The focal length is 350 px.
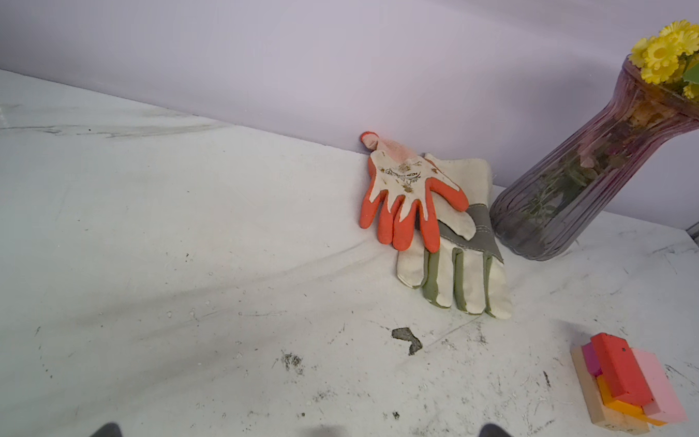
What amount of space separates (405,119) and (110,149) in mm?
391

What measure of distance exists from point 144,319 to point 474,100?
48.3cm

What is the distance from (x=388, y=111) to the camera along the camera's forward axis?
0.523m

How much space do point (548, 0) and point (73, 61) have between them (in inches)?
23.01

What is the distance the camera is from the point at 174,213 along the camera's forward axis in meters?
0.352

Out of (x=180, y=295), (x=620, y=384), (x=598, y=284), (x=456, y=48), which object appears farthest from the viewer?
(x=598, y=284)

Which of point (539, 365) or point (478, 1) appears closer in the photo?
point (539, 365)

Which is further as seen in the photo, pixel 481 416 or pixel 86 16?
pixel 86 16

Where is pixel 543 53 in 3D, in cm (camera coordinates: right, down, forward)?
(23.7, -19.0, 49.0)

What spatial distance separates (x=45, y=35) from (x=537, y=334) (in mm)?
679

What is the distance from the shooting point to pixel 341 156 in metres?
0.510

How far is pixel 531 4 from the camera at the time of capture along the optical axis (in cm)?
45.0

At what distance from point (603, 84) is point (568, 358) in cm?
34.2

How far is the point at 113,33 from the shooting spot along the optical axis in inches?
16.36

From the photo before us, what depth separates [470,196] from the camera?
513 millimetres

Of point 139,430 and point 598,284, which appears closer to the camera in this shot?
point 139,430

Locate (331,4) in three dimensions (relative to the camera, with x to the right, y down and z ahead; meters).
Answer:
(-0.024, -0.230, 0.426)

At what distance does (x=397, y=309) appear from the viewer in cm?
37.2

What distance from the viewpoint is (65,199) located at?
1.045 ft

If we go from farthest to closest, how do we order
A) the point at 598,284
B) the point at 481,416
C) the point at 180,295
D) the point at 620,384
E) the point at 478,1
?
the point at 598,284 → the point at 478,1 → the point at 620,384 → the point at 481,416 → the point at 180,295

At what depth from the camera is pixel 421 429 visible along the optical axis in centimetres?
29.9

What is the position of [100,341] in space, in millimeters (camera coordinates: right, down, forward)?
(-200, 92, 250)

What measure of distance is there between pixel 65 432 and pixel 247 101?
0.408 metres
